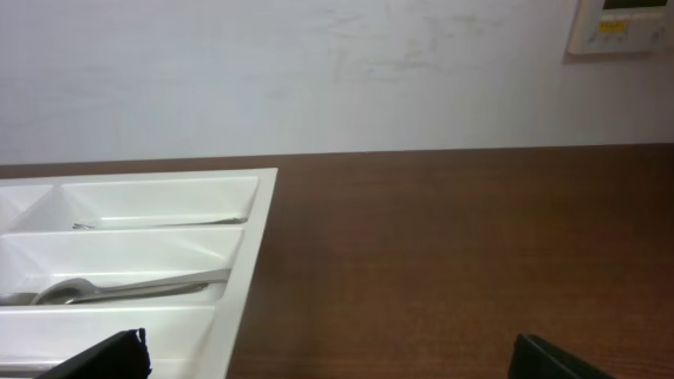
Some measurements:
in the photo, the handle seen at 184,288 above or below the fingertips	Above.
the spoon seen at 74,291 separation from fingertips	0.363 m.
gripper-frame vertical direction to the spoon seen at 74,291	Down.
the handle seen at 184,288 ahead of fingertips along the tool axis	0.237 m.
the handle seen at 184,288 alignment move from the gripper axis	Left by 0.139 m and down by 0.154 m.
